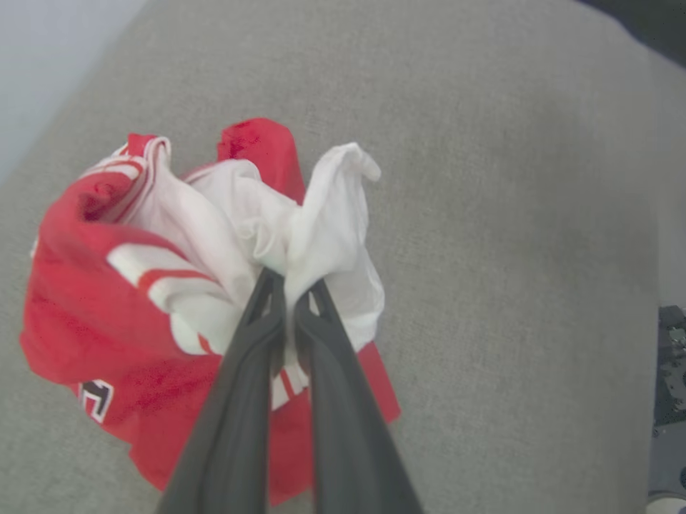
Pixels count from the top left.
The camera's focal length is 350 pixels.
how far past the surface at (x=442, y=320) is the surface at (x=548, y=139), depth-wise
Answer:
0.064 m.
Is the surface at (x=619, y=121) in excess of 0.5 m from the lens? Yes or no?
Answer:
No.
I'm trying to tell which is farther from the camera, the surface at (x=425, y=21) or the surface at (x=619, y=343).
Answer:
The surface at (x=425, y=21).
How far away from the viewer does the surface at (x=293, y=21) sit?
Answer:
0.329 m.
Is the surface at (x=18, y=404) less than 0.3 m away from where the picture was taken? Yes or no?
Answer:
Yes.
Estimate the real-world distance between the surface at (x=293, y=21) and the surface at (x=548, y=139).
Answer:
0.253 m.
